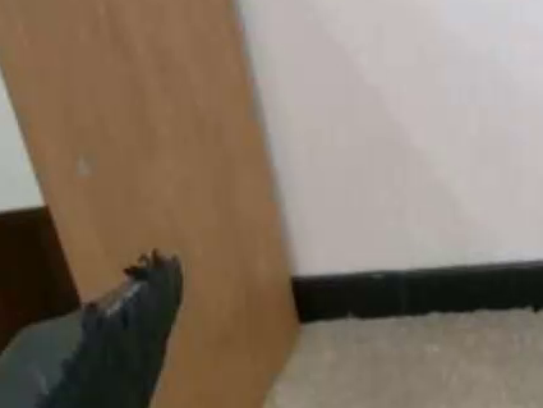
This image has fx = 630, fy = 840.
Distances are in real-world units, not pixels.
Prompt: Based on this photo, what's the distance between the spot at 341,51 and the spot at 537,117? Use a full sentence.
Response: The distance separating the spot at 341,51 and the spot at 537,117 is roughly 22.2 cm.

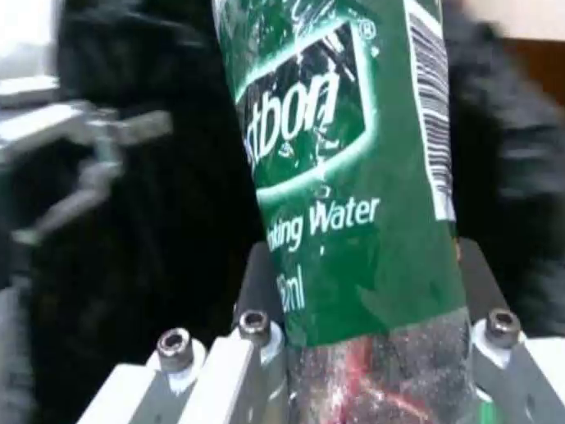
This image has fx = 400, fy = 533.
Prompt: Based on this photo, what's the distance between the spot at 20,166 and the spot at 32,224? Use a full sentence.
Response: The distance separating the spot at 20,166 and the spot at 32,224 is roughly 2.2 cm.

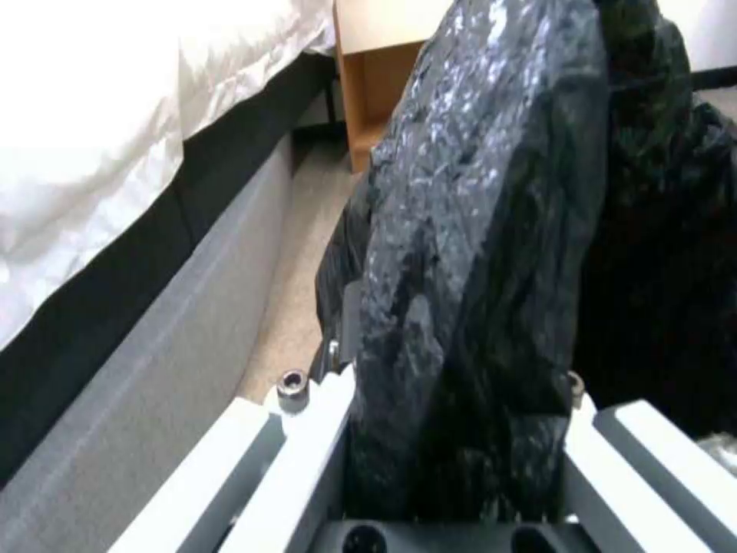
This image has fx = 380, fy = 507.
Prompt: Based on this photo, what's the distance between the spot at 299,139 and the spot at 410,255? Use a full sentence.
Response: The distance separating the spot at 299,139 and the spot at 410,255 is roughly 147.9 cm.

